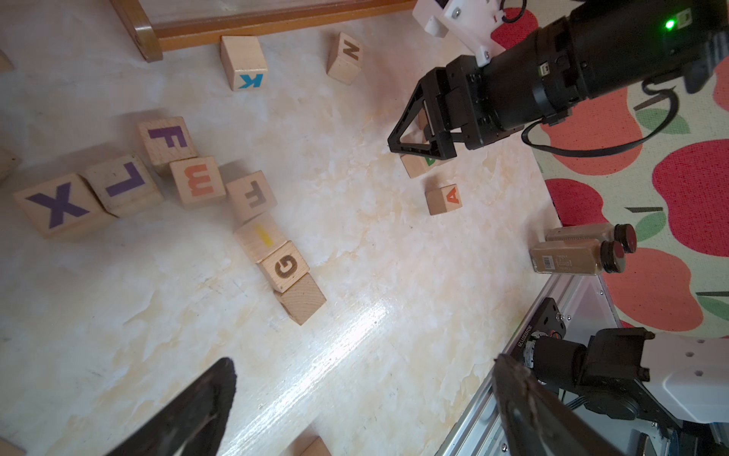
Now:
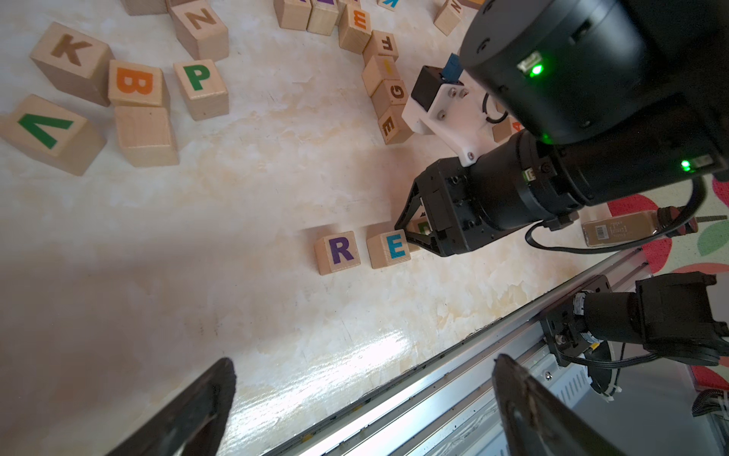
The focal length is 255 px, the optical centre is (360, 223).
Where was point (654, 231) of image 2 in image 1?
[596, 267]
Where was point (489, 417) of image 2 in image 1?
out of view
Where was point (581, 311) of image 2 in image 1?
[531, 364]
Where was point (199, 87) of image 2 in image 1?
out of view
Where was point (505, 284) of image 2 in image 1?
[458, 383]
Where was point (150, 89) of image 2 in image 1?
out of view
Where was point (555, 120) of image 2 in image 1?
moved
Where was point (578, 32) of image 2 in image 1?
moved
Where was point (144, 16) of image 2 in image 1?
out of view
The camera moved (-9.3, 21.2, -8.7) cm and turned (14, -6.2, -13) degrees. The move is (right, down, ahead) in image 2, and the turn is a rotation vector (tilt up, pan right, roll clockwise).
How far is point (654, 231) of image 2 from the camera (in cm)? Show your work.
Same point in image 1: (596, 267)
Lens distortion: small
With the camera's turn undone = (596, 267) rotated by (-14, 6.2, 13) degrees = (657, 416)
Disparity in y = 416 - 231 = 185 px
Pixels from centre = 416 - 223 = 193 px
Depth = (focal length × move down - pixels from centre × move ahead) / disparity = (255 × 21.2 - 193 × (-8.7)) / 185 = (5406 - (-1679.1)) / 185 = 7085.1 / 185 = 38.3 cm
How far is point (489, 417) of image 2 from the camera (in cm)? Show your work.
Same point in image 1: out of view, so can't triangulate
Depth by eye ≈ 28.2 cm
